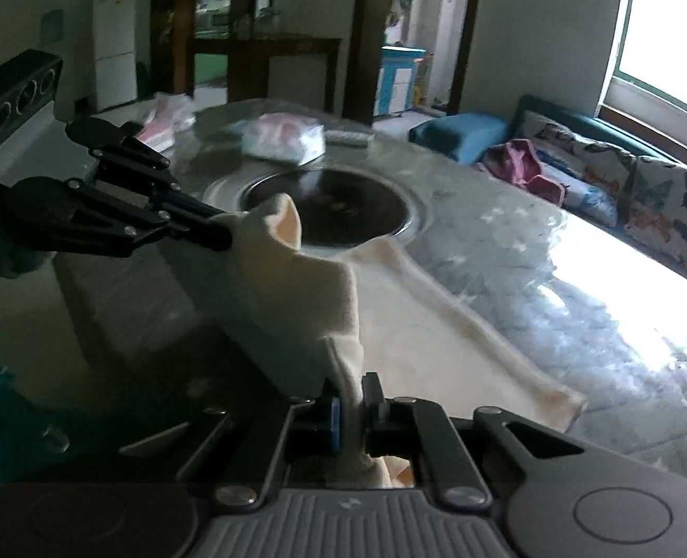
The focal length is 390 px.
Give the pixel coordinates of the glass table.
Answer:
(585,292)

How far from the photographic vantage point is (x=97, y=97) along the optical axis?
307.2cm

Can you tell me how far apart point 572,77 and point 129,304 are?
2133 millimetres

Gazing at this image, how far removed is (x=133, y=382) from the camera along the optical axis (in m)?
0.282

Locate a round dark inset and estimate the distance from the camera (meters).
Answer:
(344,209), 0.545 meters

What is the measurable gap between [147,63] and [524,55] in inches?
152.47

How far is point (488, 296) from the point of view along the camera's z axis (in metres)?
0.415

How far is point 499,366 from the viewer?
1.073ft

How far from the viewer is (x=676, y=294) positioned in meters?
0.464

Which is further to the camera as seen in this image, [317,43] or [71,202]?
[317,43]

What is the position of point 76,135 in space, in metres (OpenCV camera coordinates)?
(-0.191, -0.104, 0.216)

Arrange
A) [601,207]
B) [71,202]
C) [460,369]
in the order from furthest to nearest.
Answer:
[601,207] → [460,369] → [71,202]

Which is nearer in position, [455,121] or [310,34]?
[455,121]

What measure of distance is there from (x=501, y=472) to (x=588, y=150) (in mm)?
1926

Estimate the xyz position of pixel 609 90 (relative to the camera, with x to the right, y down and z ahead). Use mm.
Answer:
(1695, -1227, 1838)

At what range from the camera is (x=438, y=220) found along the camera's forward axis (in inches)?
21.28

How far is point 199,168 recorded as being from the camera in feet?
1.995

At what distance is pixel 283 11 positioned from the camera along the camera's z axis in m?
2.331

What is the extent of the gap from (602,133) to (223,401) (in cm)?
200.9

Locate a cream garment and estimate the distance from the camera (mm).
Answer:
(443, 334), 355 mm
